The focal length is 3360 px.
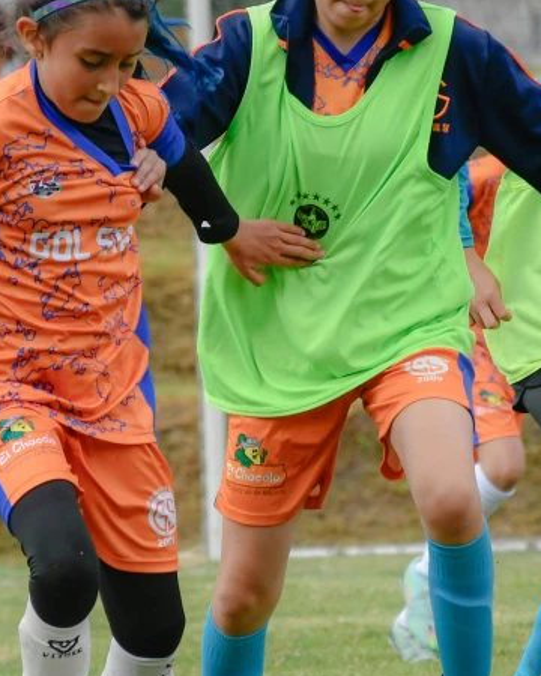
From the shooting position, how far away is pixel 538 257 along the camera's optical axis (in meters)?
9.25

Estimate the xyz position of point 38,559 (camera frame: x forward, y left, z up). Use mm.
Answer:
(6603, 456, -436)

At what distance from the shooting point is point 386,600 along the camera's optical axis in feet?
51.3

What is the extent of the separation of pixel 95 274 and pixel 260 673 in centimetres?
131

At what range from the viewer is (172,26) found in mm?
8230

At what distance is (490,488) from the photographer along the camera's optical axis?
12.9m

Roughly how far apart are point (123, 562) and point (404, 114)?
1.24 meters

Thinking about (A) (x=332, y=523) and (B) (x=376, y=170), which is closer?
(B) (x=376, y=170)

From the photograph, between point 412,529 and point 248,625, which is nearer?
point 248,625

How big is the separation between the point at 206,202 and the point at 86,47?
73 centimetres

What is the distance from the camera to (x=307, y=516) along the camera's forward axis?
2325 cm

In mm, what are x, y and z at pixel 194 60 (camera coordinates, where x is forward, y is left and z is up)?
(7775, 175, 641)

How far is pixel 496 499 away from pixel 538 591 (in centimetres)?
282

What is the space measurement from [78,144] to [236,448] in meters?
0.90

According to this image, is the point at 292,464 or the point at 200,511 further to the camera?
the point at 200,511

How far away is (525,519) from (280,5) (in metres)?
15.7

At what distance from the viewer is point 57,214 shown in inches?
282

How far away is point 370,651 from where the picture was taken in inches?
508

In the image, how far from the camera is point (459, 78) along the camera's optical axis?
7.78 metres

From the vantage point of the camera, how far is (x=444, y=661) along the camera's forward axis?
733 cm

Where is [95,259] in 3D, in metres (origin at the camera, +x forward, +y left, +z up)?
(7.29, 0.38, 0.17)
